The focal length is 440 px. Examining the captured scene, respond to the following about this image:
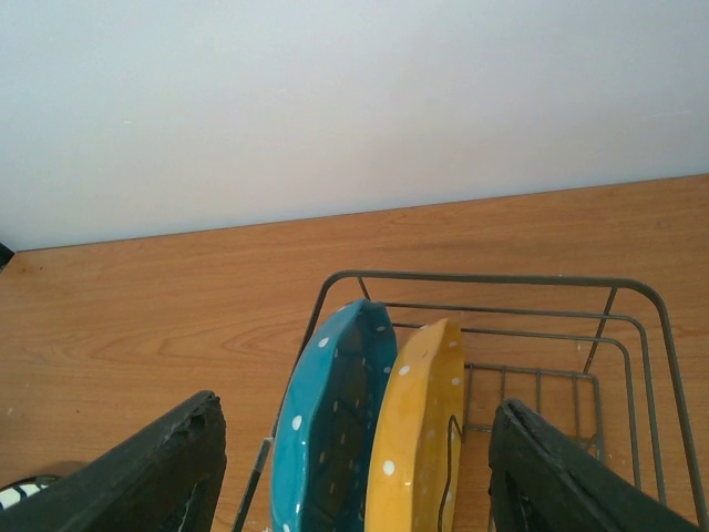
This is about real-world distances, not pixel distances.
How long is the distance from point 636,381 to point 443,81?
334mm

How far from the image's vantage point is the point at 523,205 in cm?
52.5

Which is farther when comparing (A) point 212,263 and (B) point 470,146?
(A) point 212,263

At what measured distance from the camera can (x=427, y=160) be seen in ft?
1.720

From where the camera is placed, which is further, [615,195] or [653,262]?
[615,195]

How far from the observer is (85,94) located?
51.2cm

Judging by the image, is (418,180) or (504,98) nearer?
(504,98)

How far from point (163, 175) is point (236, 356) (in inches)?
11.07

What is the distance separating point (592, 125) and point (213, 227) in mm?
529

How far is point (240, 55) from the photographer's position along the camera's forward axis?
450mm

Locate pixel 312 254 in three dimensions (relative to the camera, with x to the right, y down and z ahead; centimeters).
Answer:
(-5.4, -1.3, 57.3)

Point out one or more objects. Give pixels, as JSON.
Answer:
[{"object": "dish rack", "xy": [476, 280]}]

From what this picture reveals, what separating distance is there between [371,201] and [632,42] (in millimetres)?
325

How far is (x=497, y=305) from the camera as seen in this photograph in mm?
451

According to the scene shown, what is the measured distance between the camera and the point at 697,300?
0.395 metres

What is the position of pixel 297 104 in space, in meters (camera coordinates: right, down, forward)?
(-0.064, -0.179, 0.487)

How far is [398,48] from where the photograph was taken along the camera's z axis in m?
0.423

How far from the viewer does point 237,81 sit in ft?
1.551
